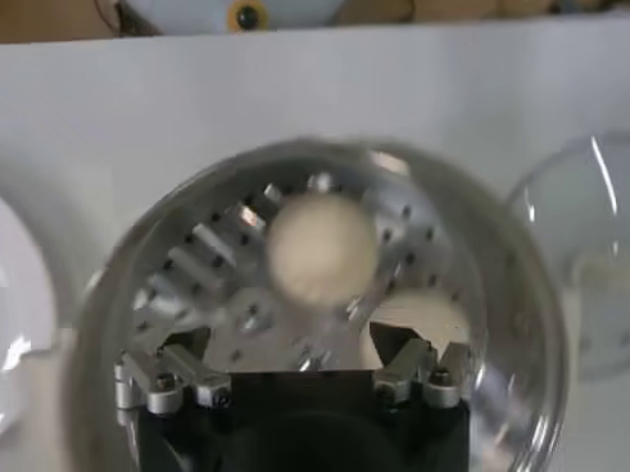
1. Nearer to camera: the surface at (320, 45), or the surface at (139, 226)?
the surface at (139, 226)
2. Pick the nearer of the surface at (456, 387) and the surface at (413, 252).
the surface at (456, 387)
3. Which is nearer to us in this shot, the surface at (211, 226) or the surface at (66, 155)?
the surface at (211, 226)
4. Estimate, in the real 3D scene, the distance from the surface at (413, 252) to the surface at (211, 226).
0.148 metres
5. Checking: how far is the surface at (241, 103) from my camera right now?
0.420 metres
